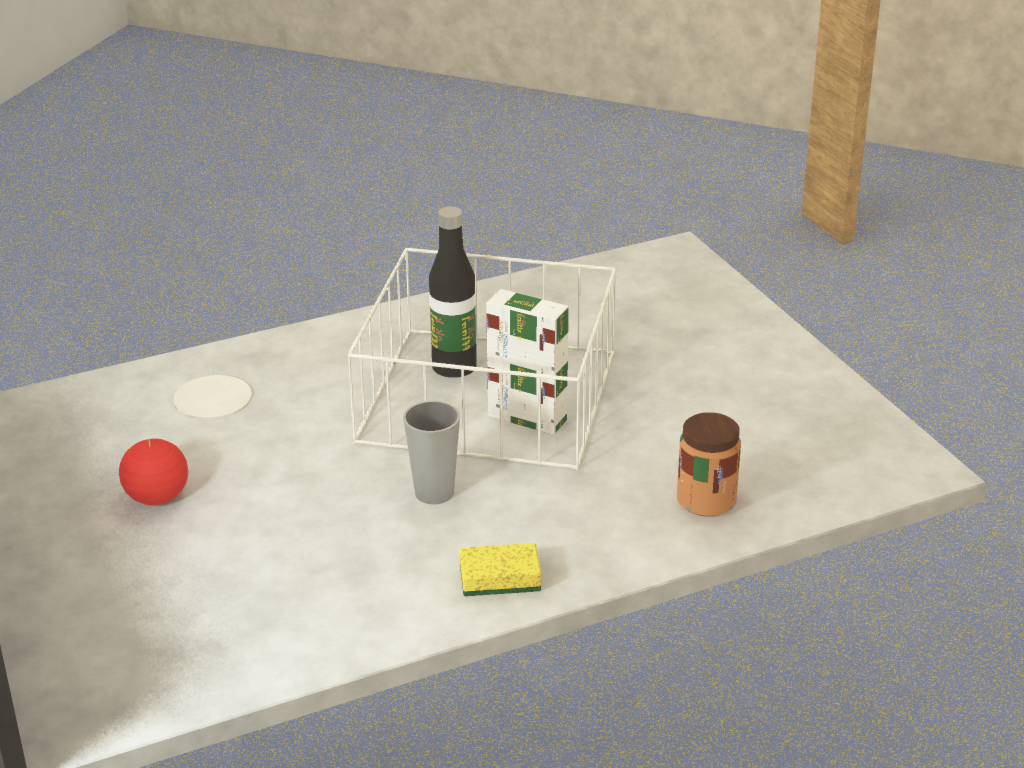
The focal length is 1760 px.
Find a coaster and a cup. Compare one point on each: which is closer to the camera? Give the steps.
Coaster: pixel (212, 397), depth ≈ 229.6 cm
Cup: pixel (432, 449), depth ≈ 205.1 cm
Comparison: 205.1 < 229.6
Closer: cup
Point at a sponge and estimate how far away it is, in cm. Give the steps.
Location: (500, 569)
Edges: (461, 572), (539, 566)
Span in the image = √((539 - 461)² + (572 - 566)²) = 78 px
Physical span ≈ 8.7 cm
Depth = focal length × physical span / span in the image = 1760 × 8.7 / 78 = 196.3 cm
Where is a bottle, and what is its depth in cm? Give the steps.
Location: (452, 299)
Edges: (429, 287), (474, 286)
Span in the image = √((474 - 429)² + (287 - 286)²) = 45 px
Physical span ≈ 5.8 cm
Depth = focal length × physical span / span in the image = 1760 × 5.8 / 45 = 226.8 cm
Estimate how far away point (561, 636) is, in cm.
320.9
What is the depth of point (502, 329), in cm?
217.9
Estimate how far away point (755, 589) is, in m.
3.318
